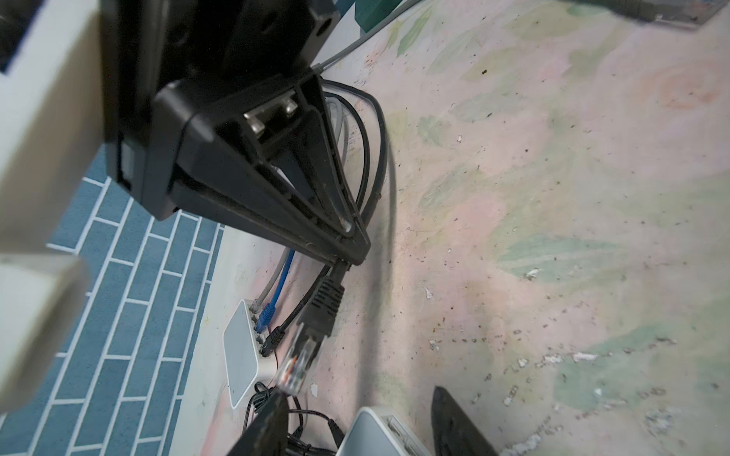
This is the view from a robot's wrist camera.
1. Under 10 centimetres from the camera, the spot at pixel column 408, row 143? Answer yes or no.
no
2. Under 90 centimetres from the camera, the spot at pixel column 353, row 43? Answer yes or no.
yes
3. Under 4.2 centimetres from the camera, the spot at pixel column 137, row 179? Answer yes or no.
no
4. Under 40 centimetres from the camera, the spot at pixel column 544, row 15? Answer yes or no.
yes
